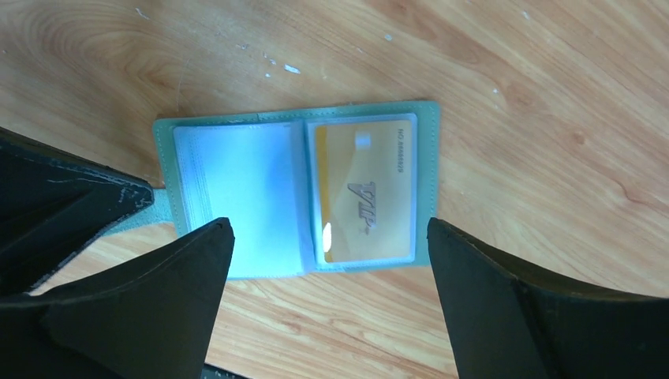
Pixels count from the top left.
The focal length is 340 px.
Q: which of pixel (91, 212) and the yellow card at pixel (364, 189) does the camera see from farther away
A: The yellow card at pixel (364, 189) is more distant.
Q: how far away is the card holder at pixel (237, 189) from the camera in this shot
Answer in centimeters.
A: It's roughly 19.2 centimeters from the lens.
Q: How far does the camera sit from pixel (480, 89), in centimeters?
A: Approximately 19.1 centimeters.
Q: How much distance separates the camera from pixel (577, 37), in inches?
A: I'd say 7.3 inches.
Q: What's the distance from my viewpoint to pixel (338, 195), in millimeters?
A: Its depth is about 198 millimeters.
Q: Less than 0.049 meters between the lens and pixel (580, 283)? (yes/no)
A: No.
